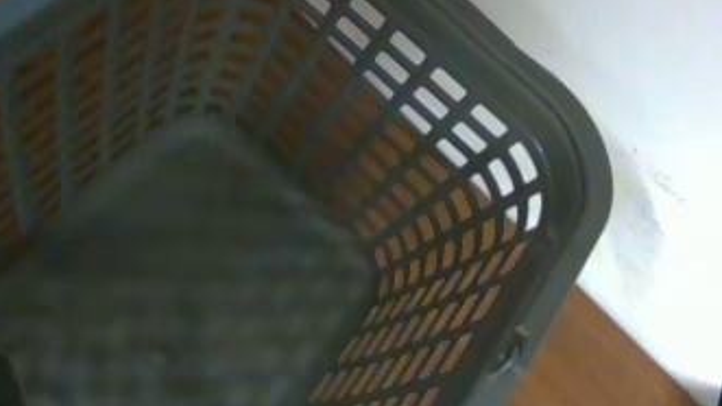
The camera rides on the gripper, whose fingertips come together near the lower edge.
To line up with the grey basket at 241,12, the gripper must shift left.
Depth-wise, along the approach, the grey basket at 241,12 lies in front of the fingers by 43 centimeters.
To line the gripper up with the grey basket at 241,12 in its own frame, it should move 10 centimeters to the left and 7 centimeters down.
